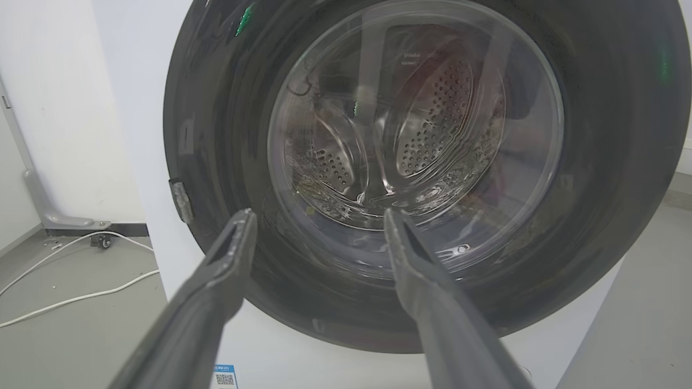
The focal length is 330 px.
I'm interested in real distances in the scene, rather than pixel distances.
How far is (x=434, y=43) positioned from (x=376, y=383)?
21.03 inches

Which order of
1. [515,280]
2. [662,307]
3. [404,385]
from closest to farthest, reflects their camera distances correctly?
[515,280] → [404,385] → [662,307]

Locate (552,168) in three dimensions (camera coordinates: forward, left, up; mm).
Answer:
(356, -220, 28)

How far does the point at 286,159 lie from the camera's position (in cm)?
38.9

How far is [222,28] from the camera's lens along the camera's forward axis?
27.8cm

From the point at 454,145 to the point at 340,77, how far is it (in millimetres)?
160

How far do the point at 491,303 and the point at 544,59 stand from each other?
0.28m

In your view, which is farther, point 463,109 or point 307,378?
point 307,378

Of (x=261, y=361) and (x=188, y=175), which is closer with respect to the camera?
(x=188, y=175)

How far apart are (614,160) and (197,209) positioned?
1.404 ft

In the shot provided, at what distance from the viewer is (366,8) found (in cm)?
29.5

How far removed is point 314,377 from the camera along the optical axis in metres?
0.54

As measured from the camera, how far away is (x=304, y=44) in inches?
12.29

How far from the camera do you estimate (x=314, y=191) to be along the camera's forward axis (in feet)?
1.40

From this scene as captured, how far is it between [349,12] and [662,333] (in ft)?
3.24

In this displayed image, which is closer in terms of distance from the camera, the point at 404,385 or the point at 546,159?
the point at 546,159

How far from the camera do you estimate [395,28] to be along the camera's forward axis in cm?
32.1

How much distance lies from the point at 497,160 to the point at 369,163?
15.0 centimetres

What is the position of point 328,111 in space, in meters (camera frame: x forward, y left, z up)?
(0.387, 0.020, 0.098)

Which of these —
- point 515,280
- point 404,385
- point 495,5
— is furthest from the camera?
point 404,385

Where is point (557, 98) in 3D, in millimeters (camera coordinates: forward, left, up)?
(321, -203, 93)

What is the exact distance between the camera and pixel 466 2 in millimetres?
291

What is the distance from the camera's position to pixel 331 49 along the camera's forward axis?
328 mm
